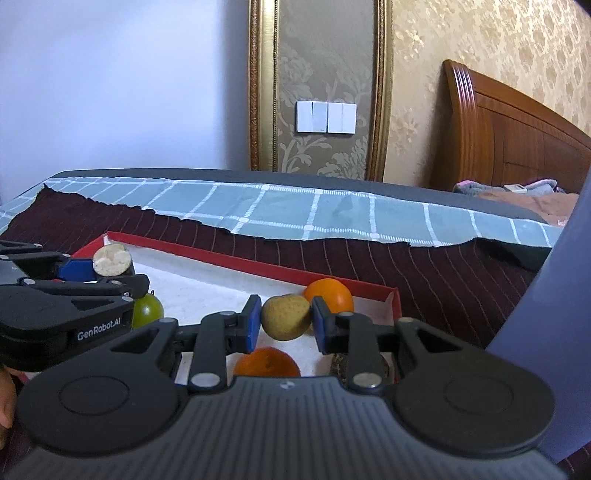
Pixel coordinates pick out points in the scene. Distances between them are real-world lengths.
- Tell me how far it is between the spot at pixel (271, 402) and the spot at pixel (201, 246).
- 28.5 cm.
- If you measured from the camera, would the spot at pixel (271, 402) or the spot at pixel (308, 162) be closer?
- The spot at pixel (271, 402).
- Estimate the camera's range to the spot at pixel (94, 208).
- 41.0 cm.
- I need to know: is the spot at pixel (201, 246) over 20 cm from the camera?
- Yep.
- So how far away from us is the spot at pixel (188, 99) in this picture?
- 75.0 cm.
